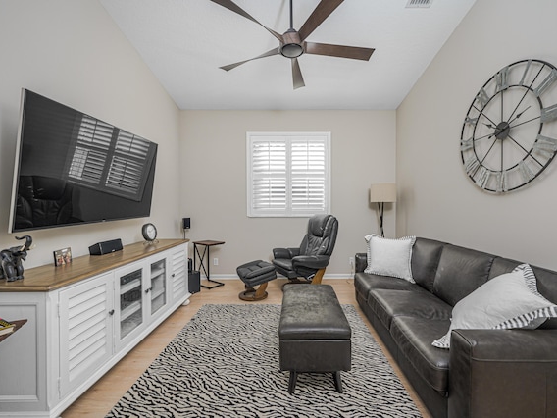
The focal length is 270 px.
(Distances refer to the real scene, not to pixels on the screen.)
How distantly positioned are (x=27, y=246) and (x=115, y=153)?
1.12 meters

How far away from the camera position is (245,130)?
4588 mm

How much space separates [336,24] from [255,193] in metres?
2.69

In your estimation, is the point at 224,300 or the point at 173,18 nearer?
the point at 173,18

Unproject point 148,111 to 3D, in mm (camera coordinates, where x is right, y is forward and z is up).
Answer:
(-1711, 3578, 1292)

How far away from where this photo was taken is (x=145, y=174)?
10.2 ft

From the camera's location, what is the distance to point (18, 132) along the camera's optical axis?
1668 mm

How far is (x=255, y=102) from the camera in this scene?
4.33 meters

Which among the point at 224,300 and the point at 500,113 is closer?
the point at 500,113

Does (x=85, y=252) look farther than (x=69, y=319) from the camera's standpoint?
Yes

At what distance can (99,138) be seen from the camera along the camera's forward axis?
92.0 inches

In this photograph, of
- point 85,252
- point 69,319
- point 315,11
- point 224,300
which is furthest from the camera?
point 224,300

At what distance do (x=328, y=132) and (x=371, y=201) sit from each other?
4.53 ft

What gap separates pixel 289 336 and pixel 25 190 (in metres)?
1.94

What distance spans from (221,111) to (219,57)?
1.37 m

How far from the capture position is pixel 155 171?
356cm

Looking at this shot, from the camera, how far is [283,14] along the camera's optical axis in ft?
8.55

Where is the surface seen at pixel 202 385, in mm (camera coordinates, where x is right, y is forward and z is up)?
(-543, 1938, -1265)

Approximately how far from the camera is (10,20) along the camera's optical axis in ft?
5.98

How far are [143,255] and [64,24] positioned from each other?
2050 mm

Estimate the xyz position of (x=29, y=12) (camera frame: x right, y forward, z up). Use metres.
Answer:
(-1.78, 1.96, 1.41)

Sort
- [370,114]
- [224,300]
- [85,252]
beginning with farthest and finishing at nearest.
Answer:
[370,114] → [224,300] → [85,252]

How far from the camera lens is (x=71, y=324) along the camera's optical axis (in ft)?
5.56
